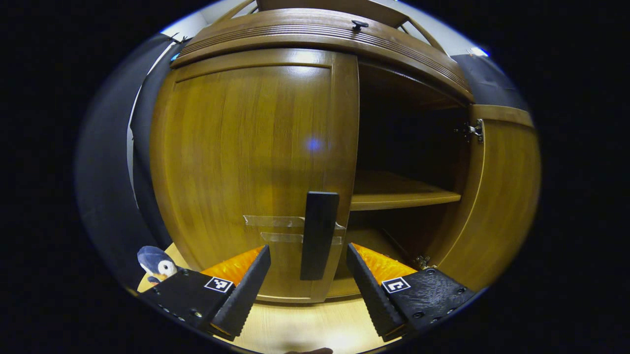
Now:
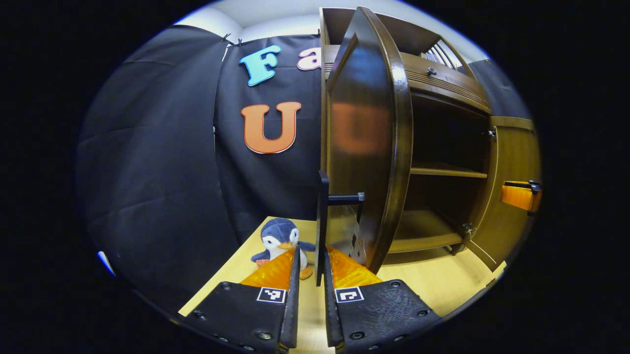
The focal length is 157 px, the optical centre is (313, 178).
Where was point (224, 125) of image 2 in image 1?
[140, 129]
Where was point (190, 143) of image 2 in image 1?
[109, 153]
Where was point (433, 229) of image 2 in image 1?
hidden
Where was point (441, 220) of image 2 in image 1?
[383, 246]
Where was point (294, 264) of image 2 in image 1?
on the gripper
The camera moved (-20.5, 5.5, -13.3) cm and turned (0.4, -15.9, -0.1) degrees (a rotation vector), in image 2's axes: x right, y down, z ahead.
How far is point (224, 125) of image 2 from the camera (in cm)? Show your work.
In image 1: (140, 129)
Lens distortion: too large to triangulate
Depth ≈ 64.5 cm
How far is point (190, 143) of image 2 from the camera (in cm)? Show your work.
In image 1: (109, 153)
Lens distortion: too large to triangulate
Depth ≈ 49.0 cm
